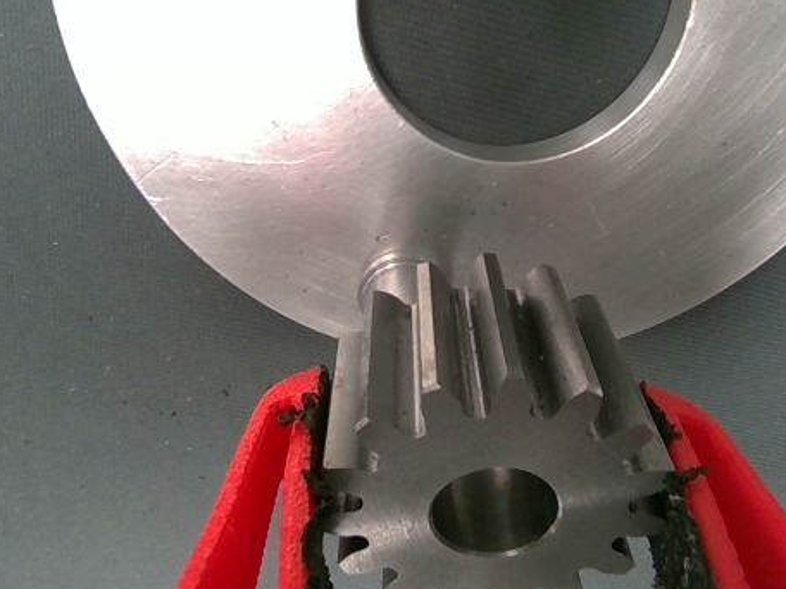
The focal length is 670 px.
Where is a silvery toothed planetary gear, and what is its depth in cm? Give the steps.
Location: (495, 452)
Opposite edges: (329, 415), (668, 455)
Span in pixels = sqrt((668 - 329)**2 + (455 - 415)**2) = 341 px
Physical span ~ 4.0 cm
Distance from the camera = focal length * physical span / span in pixels = 670 * 4.0 / 341 = 7.9 cm
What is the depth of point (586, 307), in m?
0.09
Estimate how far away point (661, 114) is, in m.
0.11
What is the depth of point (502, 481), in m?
0.09
